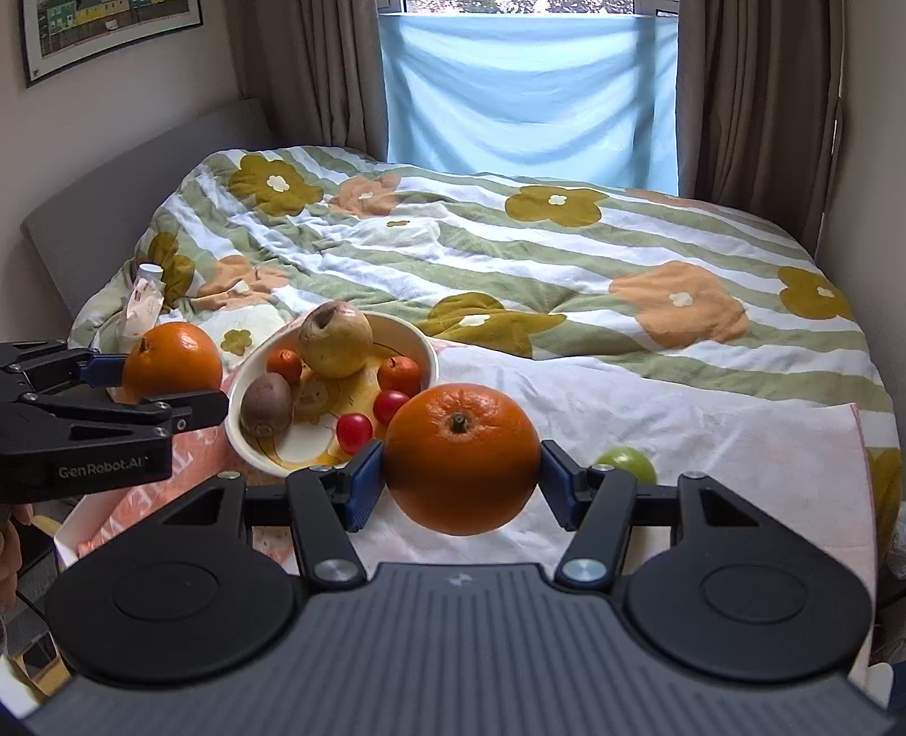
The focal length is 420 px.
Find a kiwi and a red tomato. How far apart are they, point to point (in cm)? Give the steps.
Kiwi: pixel (265, 412), depth ≈ 33.4 cm
Red tomato: pixel (354, 428), depth ≈ 32.3 cm
Offset in the image plane ≈ 8.3 cm
Depth offset = 33.4 − 32.3 = 1.1 cm
Straight-line distance = √(offset in the image plane² + depth offset²) = √(8.3² + 1.1²) = 8.4 cm
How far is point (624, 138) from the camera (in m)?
1.307
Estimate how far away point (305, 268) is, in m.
1.006
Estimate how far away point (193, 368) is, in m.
0.179
